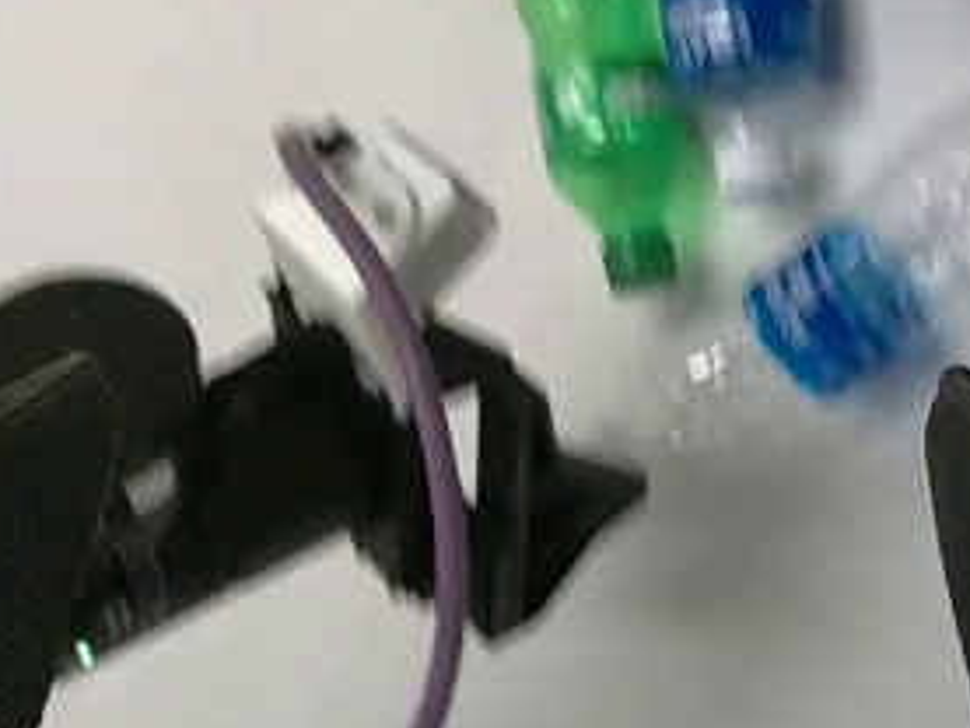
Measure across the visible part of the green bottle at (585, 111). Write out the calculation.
True size ≈ 5.7 cm
Endpoints: (540, 124), (668, 89)
Apparent size = sqrt((668 - 540)^2 + (124 - 89)^2) = 133 px
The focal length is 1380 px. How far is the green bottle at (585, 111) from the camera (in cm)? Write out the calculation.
Depth = focal length * true size / apparent size = 1380 * 5.7 / 133 = 59.1 cm
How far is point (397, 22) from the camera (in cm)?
72.2
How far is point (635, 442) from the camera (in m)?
0.605
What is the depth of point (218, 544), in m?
0.387
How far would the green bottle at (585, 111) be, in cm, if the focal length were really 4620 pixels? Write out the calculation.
Depth = focal length * true size / apparent size = 4620 * 5.7 / 133 = 198.0 cm
